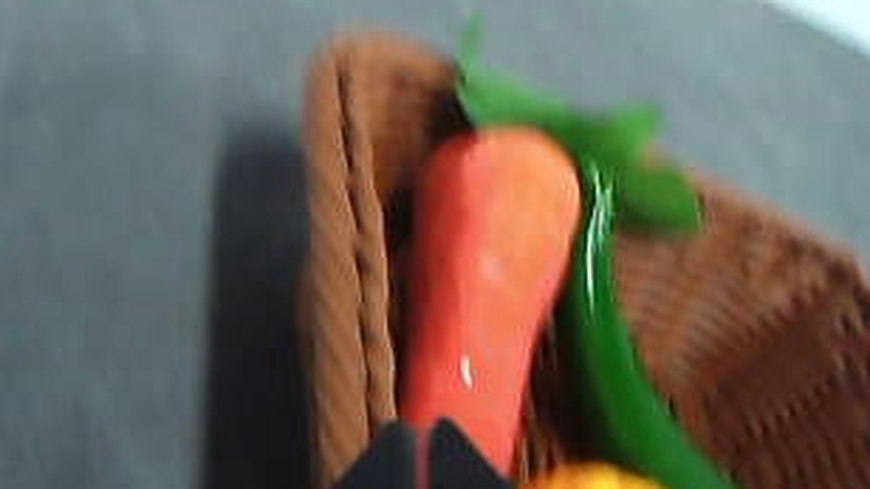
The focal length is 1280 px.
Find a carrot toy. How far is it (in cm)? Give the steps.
Pixel: (487, 272)
Edge pixels: (410, 277), (551, 310)
Apparent size = √((551 - 410)² + (310 - 277)²) = 145 px
True size ≈ 3.4 cm
Depth = focal length × true size / apparent size = 1280 × 3.4 / 145 = 30.0 cm
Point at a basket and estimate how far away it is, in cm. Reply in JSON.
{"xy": [826, 402], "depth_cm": 37.4}
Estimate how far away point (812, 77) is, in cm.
77.9
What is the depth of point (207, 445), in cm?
28.9
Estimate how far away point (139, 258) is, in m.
0.33
